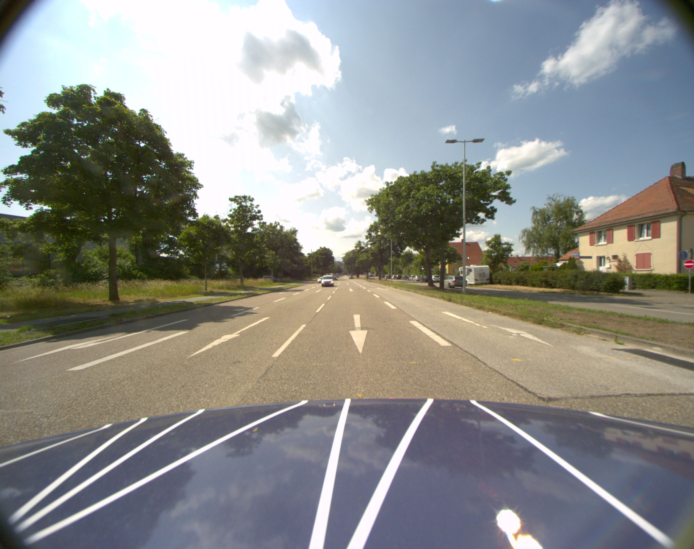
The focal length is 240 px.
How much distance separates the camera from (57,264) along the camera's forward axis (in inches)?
1115

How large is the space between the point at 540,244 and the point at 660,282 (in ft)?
72.5

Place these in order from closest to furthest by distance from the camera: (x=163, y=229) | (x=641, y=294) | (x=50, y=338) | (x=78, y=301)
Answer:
(x=50, y=338) < (x=163, y=229) < (x=78, y=301) < (x=641, y=294)

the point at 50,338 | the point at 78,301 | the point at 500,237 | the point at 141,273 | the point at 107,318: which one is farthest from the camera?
the point at 500,237

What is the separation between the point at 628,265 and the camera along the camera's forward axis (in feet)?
75.3

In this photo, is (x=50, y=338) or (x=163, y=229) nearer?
(x=50, y=338)

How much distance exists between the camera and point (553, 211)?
3698cm

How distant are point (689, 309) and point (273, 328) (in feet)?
59.4

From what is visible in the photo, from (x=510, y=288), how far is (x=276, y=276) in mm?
48824

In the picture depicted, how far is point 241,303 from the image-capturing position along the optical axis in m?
16.6

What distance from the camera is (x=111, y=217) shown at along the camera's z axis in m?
14.4

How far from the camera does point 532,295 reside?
61.4ft

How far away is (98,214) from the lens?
14008 mm

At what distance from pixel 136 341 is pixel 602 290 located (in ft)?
90.1

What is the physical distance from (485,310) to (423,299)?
19.6 ft

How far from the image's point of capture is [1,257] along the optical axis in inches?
821

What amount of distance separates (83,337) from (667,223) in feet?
123

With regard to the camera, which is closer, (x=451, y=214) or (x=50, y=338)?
(x=50, y=338)

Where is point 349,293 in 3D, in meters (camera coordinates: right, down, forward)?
(0.09, 1.47, 21.69)

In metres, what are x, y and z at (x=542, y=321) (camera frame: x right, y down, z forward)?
(5.54, 1.24, 6.94)

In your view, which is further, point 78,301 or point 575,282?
point 575,282

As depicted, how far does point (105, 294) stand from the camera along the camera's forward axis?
17.0 meters

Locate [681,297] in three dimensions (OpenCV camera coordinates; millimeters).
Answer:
(22337, 1333, 16363)
